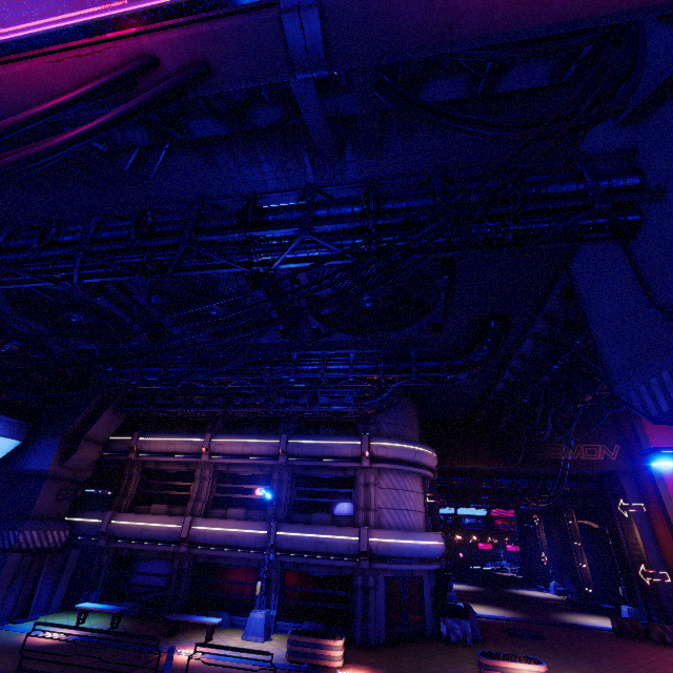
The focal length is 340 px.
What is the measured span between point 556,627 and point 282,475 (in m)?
19.7

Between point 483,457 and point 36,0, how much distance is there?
1155 inches

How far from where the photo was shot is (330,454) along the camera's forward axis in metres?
19.4

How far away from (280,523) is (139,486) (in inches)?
394

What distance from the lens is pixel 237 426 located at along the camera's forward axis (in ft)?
73.2

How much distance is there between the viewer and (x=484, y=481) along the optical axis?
2838cm

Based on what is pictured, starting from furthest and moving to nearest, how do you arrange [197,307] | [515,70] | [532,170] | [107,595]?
[107,595] → [515,70] → [532,170] → [197,307]

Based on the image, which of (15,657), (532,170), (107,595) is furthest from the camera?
(107,595)

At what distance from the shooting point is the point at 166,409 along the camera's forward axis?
1958 centimetres

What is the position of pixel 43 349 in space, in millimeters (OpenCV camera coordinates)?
(-15938, 715, 18312)

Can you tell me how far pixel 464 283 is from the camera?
1236 cm

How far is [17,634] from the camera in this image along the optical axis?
46.4 ft

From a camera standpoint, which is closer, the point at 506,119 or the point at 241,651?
the point at 506,119

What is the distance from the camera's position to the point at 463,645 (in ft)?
53.9

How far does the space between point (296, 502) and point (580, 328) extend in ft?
54.4

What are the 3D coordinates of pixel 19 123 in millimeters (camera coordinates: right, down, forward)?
(-2742, -1842, 2910)

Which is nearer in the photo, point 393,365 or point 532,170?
point 532,170

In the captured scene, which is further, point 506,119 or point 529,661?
point 529,661

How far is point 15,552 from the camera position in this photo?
1593 cm

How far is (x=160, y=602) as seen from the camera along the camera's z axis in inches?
711

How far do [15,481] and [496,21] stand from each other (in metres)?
26.5

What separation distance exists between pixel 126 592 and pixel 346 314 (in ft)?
65.1

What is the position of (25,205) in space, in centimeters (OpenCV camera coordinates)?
(-952, -401, 1031)
